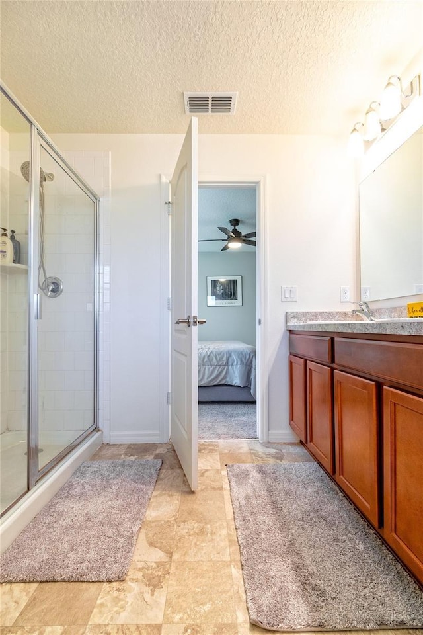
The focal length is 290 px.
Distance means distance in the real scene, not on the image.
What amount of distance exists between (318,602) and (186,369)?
3.51ft

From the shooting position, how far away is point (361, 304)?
6.54 ft

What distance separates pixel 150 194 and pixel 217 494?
2.03 m

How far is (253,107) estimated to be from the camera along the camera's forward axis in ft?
6.41

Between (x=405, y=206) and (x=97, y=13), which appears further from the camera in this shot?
(x=405, y=206)

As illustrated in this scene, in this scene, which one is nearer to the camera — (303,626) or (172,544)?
(303,626)

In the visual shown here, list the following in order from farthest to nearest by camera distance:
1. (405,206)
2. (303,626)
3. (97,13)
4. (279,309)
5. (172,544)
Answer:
(279,309) → (405,206) → (97,13) → (172,544) → (303,626)

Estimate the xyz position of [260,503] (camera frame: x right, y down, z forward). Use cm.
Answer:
(23, 88, 139)

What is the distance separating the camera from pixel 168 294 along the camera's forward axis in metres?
2.21

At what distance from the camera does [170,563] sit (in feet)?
3.40

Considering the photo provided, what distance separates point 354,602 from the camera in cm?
88

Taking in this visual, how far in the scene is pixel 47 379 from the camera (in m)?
1.76

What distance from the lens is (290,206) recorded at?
223cm

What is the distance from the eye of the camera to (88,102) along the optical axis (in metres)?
1.91

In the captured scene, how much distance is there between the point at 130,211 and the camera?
2.23m

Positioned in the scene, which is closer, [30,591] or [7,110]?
[30,591]

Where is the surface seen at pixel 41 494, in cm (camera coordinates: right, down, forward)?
(-79, 83, 137)

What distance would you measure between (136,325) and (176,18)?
1739 millimetres

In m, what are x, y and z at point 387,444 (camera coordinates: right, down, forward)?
(0.59, 0.43, 0.99)

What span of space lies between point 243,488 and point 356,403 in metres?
0.76

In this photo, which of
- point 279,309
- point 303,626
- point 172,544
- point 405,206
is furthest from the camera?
point 279,309

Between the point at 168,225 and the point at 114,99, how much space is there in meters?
0.83

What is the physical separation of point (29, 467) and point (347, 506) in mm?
1503
